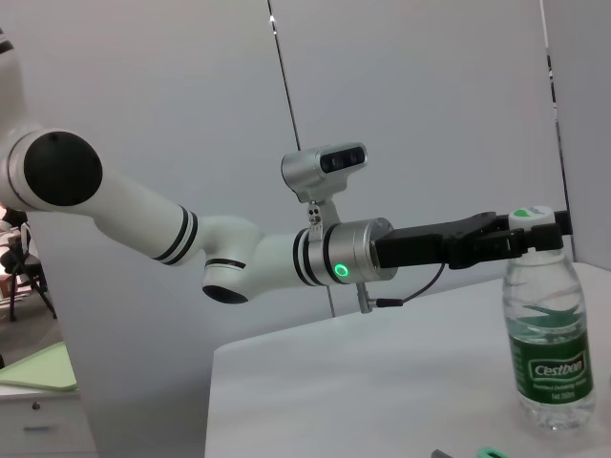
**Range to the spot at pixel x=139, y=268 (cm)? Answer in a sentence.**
In camera coordinates, the spot at pixel x=139, y=268 has a depth of 85.3 cm.

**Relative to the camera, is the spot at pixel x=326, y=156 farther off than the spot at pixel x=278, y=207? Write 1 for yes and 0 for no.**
0

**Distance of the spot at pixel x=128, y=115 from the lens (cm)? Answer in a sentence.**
The spot at pixel x=128, y=115 lies at roughly 82.3 cm from the camera.

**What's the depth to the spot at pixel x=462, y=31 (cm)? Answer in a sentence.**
The distance between the camera and the spot at pixel x=462, y=31 comes out to 86.9 cm.

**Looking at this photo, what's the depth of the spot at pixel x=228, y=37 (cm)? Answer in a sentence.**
The camera is separated from the spot at pixel x=228, y=37 by 82.7 cm.

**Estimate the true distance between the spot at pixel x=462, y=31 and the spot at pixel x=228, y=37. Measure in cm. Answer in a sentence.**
The spot at pixel x=462, y=31 and the spot at pixel x=228, y=37 are 34.6 cm apart.

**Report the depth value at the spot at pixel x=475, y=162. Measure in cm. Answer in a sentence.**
The range from the camera to the spot at pixel x=475, y=162 is 90.2 cm.

